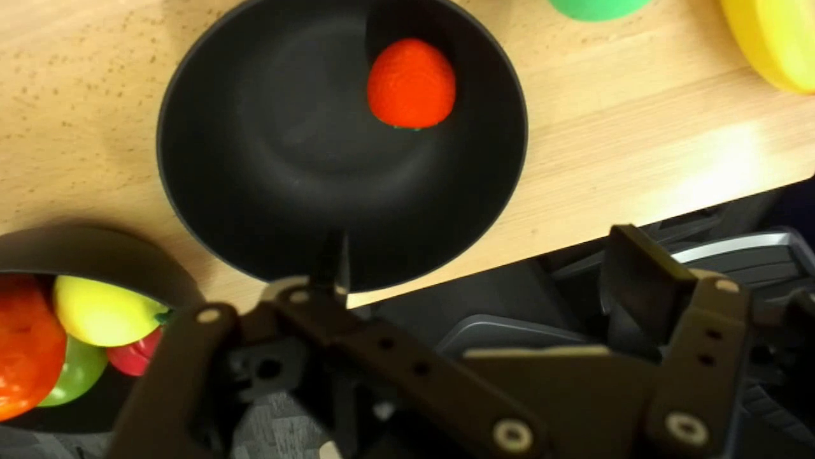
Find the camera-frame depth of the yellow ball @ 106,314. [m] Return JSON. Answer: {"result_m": 0.262}
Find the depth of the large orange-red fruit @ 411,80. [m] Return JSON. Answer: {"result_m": 0.222}
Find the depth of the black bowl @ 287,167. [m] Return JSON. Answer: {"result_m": 0.283}
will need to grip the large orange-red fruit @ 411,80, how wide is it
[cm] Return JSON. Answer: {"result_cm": 4.3}
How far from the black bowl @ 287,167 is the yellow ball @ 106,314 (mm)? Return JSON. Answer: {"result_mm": 130}
